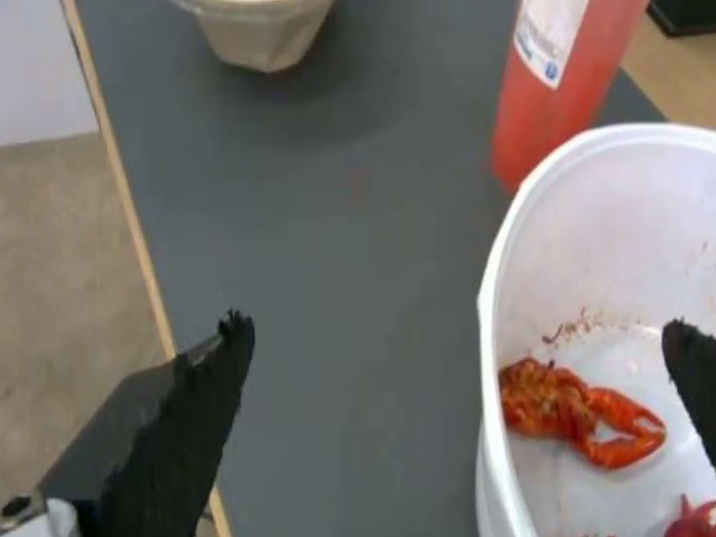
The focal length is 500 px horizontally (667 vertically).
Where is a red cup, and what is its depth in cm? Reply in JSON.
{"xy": [563, 58], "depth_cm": 27.0}
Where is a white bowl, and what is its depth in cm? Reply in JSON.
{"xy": [708, 231], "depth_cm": 25.5}
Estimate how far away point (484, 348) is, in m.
0.16
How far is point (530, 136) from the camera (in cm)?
30.7
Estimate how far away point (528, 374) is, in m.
0.24
